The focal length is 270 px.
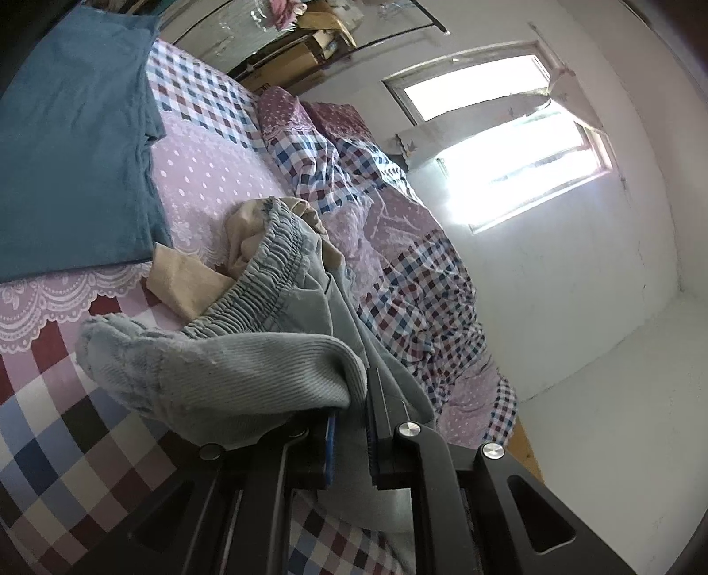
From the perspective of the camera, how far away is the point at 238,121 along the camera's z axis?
1.548 feet

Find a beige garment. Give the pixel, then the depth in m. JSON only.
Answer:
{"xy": [190, 283], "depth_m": 0.188}

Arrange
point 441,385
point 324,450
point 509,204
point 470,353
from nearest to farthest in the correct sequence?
1. point 324,450
2. point 441,385
3. point 470,353
4. point 509,204

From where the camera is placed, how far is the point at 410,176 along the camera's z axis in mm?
1247

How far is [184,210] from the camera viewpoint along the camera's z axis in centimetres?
22.5

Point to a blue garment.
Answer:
(75, 146)

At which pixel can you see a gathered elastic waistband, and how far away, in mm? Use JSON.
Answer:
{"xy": [270, 266], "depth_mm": 247}

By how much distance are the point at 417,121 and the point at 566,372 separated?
182.5 centimetres

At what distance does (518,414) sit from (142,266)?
1.961m

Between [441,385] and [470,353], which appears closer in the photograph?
[441,385]

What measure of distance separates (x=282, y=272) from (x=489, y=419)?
1001 mm

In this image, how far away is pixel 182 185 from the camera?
23.3cm

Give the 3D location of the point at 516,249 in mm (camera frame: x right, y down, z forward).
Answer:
(907, -313, 1249)

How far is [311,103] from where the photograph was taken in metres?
0.891

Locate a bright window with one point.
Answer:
(509, 146)

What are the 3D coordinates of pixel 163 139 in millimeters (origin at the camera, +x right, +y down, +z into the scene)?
(-214, -194, 215)

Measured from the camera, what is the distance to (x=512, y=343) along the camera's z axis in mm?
1409

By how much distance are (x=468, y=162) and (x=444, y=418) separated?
4.207 feet

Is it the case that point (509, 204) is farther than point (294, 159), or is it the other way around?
point (509, 204)

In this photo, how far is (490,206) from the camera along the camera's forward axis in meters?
1.290

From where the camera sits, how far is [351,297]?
639 mm
